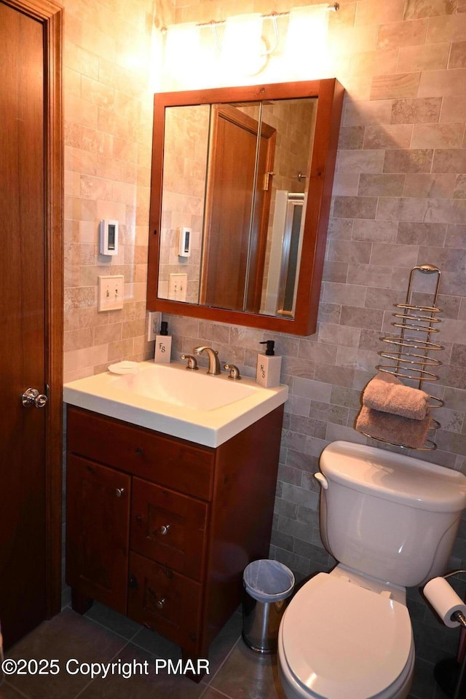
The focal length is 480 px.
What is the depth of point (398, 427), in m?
1.491
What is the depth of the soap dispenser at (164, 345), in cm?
209.8
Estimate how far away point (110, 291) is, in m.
1.848
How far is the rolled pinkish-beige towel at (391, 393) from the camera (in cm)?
147.5
